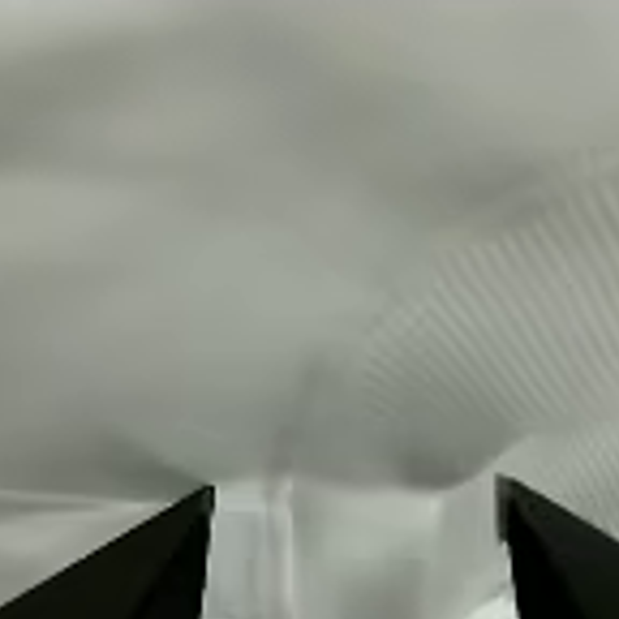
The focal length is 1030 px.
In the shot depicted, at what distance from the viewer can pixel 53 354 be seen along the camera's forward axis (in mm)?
186

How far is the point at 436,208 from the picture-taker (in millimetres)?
197

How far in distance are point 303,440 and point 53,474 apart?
4.9cm

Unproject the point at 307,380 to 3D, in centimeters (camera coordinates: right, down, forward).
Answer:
(0.0, 1.4, 20.2)

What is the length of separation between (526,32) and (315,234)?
0.173 feet

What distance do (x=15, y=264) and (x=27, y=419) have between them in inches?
1.18

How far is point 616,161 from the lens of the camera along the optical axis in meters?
0.20

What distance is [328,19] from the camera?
17.9 centimetres

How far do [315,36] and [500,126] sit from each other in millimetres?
40

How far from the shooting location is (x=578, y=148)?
0.657 ft

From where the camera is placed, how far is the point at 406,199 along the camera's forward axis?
0.637ft

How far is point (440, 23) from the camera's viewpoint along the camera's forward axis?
0.604ft

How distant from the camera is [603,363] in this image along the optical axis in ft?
0.72

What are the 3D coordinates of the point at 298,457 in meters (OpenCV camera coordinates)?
(-0.002, 0.030, 0.208)

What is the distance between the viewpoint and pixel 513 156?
0.20m

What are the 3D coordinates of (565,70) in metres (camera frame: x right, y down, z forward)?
(0.048, -0.044, 0.194)
